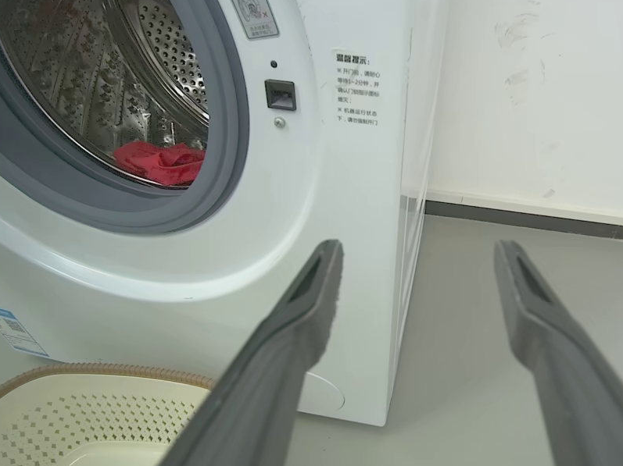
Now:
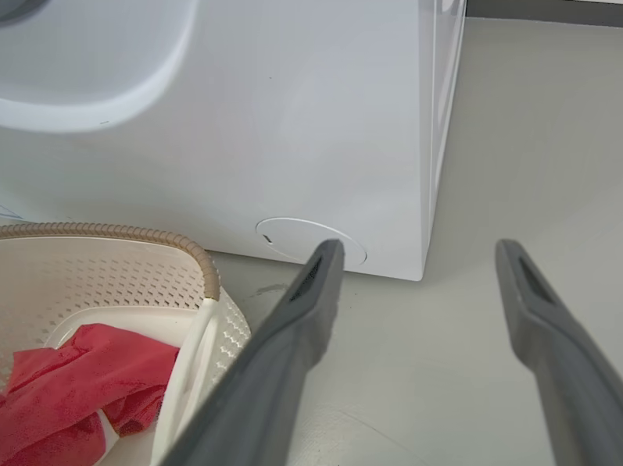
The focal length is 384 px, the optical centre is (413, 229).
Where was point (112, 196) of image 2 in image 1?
[156, 345]
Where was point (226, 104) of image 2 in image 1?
[279, 295]
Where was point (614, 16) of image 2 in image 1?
[531, 222]
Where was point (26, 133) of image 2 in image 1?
[117, 298]
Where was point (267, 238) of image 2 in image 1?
hidden
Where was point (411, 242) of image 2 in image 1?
[381, 390]
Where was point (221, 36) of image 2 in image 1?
[291, 265]
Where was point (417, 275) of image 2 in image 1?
[381, 421]
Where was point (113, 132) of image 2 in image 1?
[190, 304]
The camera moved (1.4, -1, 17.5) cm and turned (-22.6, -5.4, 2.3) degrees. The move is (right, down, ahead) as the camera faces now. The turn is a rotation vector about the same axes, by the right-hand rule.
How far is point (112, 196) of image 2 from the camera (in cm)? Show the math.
In image 1: (156, 345)
Lens distortion: too large to triangulate
Depth ≈ 37.9 cm
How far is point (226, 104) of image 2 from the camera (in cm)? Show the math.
In image 1: (279, 295)
Lens distortion: small
Corrected for the turn = (279, 295) rotated by (22.6, 5.4, -2.3) degrees = (318, 146)
Disparity in x = 318 - 226 = 92 px
Pixels from centre = 318 - 413 = -95 px
Depth = (focal length · move right - pixels from centre · move ahead) / disparity = (384 · 1.4 - (-95) · 17.5) / 92 = (537.6 - (-1662.5)) / 92 = 2200.1 / 92 = 23.9 cm
